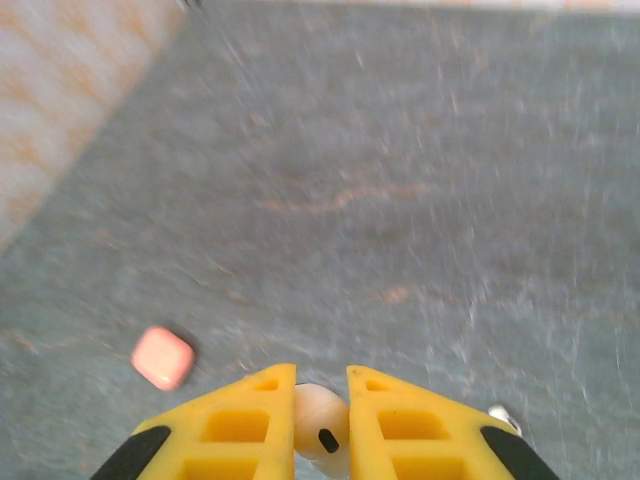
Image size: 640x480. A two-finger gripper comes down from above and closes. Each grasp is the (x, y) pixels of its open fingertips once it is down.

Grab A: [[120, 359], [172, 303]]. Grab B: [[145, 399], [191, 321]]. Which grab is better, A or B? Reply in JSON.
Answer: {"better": "B", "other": "misses"}

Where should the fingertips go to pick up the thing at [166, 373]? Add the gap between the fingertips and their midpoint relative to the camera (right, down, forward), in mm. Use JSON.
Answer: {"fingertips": [[149, 392], [187, 327]], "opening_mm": 67, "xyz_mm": [-148, 117, 372]}

